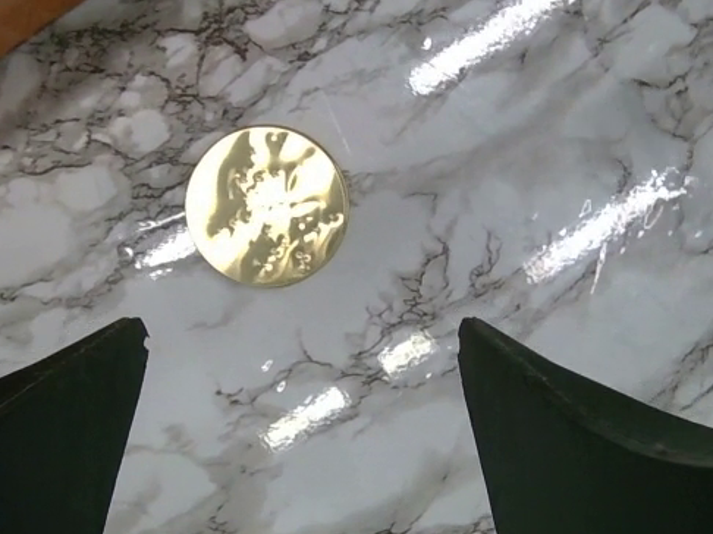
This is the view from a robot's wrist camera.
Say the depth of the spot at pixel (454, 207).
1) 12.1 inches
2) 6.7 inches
1
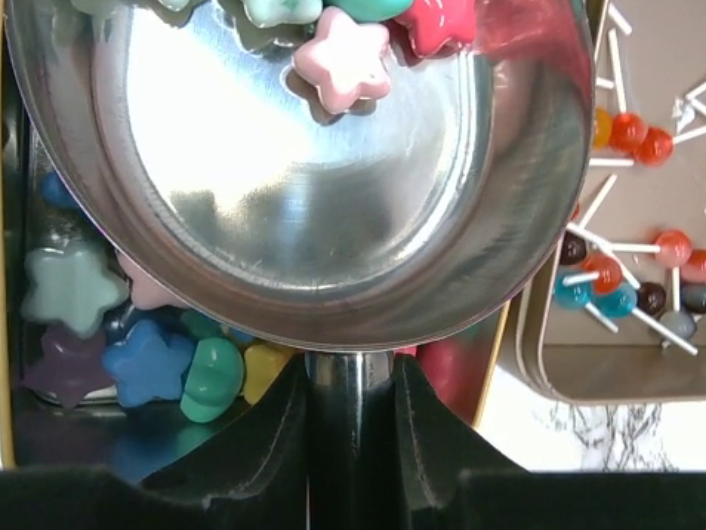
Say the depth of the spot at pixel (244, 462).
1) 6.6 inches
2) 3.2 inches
2
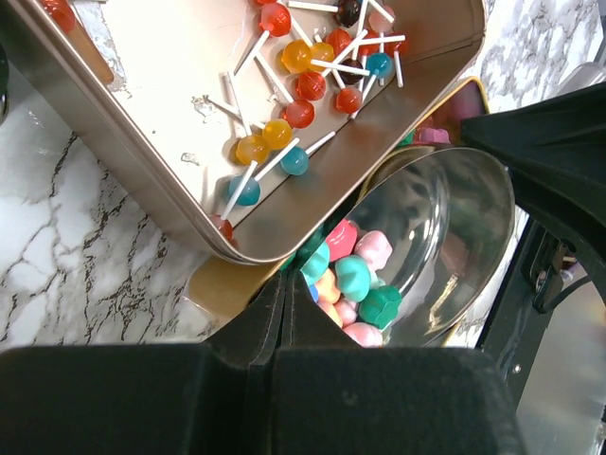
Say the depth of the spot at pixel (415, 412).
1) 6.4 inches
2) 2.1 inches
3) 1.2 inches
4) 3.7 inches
3
